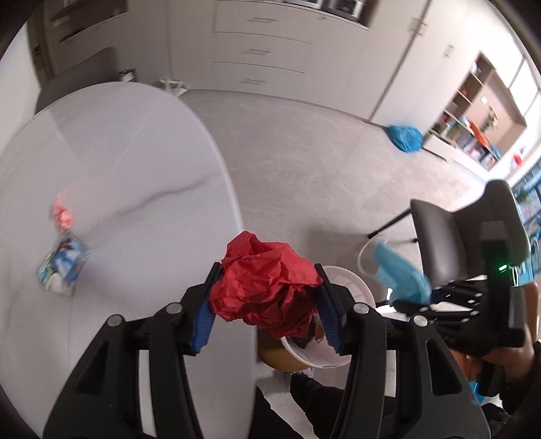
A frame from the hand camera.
Which is nearer to us in this shot, pixel (x=344, y=191) or pixel (x=279, y=86)?
pixel (x=344, y=191)
How far back from the lens is pixel (x=297, y=221)?
~1.1 m
If I'm looking through this camera, how far away is pixel (x=250, y=134)?
~1.4 m
how far pixel (x=344, y=191) from pixel (x=234, y=166)
~0.7 m
Roughly how far is pixel (x=122, y=176) from pixel (x=297, y=221) in the actual scene?
~1.0 m
